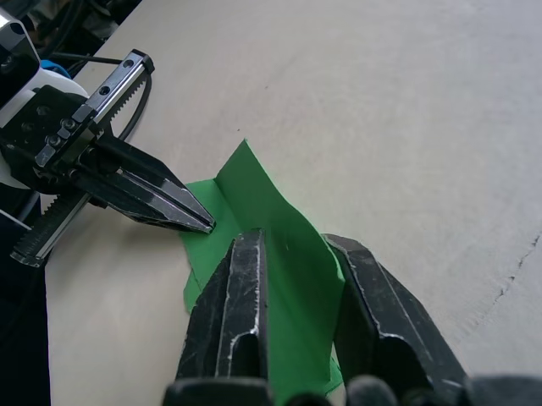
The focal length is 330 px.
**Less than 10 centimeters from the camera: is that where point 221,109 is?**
no

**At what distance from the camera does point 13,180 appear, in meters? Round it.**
Maybe 0.16 meters.

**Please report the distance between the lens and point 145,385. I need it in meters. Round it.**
Point 145,385 sits about 0.13 meters away.

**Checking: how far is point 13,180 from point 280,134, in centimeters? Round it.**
About 13 centimeters.

